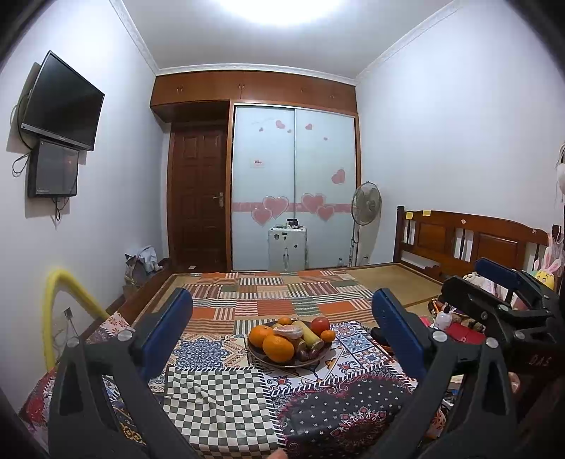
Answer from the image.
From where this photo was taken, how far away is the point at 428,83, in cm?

116.4 centimeters

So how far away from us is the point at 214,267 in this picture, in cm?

278.1 centimeters

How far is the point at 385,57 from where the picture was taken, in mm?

1588 millimeters

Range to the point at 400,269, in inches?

63.0 inches

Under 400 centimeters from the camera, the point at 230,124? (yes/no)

yes

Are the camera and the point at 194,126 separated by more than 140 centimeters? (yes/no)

yes

